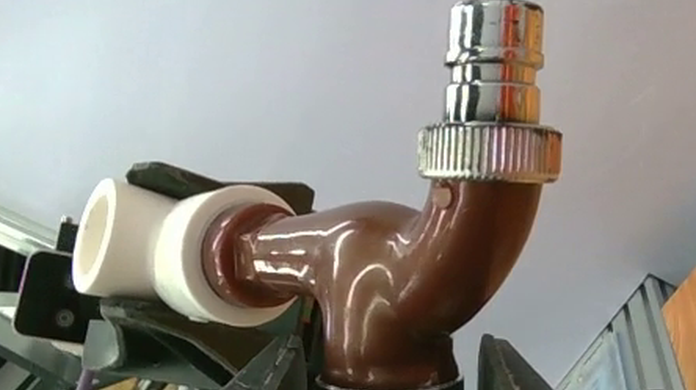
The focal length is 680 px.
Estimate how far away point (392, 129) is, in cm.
66.6
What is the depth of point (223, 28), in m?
0.640
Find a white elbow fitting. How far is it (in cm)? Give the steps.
Pixel: (143, 229)
Edge pixels: (180, 313), (185, 200)
Apparent span = √((185 − 180)² + (313 − 200)²) = 113 px
Real span ≈ 3.1 cm
Depth = focal length × real span ÷ apparent span = 680 × 3.1 ÷ 113 = 18.7 cm
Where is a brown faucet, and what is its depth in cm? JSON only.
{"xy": [402, 268], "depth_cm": 12.3}
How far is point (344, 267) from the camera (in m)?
0.134
